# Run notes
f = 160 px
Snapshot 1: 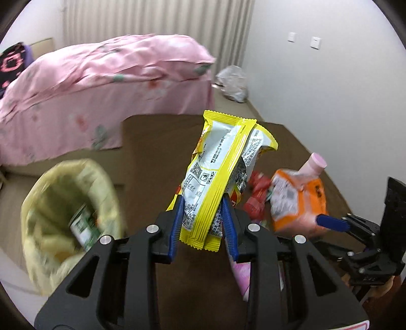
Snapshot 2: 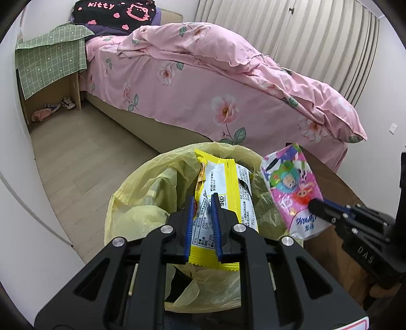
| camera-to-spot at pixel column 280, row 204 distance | 152 millimetres |
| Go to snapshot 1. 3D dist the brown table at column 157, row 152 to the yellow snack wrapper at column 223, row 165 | 199 millimetres |
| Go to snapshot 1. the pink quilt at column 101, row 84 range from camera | 369 millimetres |
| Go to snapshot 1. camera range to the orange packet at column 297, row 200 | 261 millimetres |
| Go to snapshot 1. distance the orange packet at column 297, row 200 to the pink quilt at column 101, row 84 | 605 millimetres |
